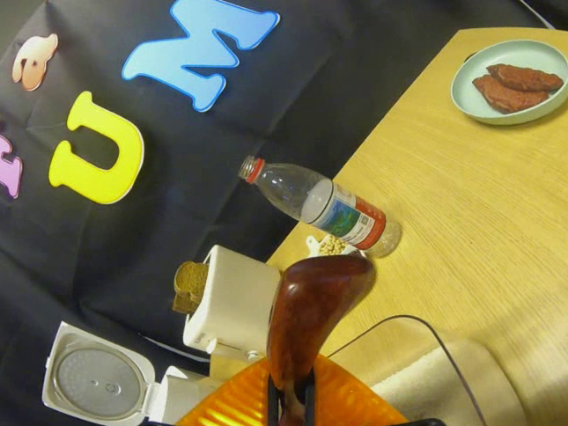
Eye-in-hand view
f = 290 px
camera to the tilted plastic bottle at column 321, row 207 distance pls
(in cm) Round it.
31cm
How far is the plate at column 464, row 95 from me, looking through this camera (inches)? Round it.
13in
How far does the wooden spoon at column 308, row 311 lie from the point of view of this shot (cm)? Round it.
8cm
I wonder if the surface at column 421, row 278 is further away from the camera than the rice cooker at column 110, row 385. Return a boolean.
false
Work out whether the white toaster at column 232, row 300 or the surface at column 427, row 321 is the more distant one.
the white toaster at column 232, row 300
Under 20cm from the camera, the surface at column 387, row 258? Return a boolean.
false
